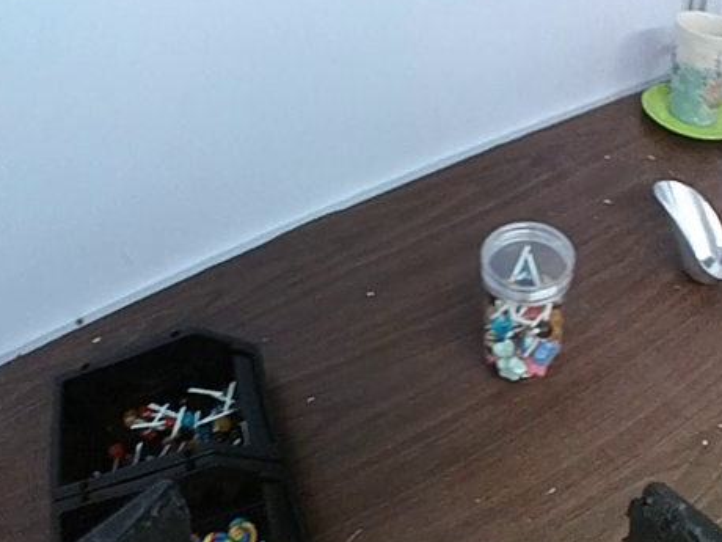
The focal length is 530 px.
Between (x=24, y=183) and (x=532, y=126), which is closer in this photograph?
(x=24, y=183)

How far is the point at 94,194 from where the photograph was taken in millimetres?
502

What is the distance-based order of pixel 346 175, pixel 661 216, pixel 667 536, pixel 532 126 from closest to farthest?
pixel 667 536, pixel 661 216, pixel 346 175, pixel 532 126

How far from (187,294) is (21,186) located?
21.6cm

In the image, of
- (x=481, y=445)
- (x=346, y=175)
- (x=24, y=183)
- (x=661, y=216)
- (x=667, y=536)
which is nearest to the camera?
(x=667, y=536)

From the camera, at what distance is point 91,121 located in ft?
1.494

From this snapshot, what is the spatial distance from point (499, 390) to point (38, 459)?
1.471 ft

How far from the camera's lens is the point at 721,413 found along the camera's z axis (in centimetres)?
34.8

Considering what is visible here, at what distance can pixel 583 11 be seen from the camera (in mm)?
587

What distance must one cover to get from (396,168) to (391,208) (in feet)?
0.219

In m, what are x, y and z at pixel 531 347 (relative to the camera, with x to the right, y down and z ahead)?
(0.129, 0.059, 0.384)

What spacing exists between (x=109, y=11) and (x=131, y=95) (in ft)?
0.278

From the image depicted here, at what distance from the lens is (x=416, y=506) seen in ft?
1.189

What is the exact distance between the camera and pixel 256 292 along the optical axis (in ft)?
1.778

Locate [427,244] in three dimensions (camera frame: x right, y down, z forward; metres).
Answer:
(0.069, -0.028, 0.546)

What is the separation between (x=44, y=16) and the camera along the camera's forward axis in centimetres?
37.6

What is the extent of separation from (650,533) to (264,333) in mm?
451

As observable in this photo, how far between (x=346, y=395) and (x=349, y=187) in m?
0.274

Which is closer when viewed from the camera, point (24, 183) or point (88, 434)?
point (88, 434)

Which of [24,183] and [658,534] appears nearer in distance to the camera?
[658,534]

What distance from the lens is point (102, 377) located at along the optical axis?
0.408 meters

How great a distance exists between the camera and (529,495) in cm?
35.0

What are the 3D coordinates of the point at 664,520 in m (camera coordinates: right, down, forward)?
(0.051, 0.044, 0.074)
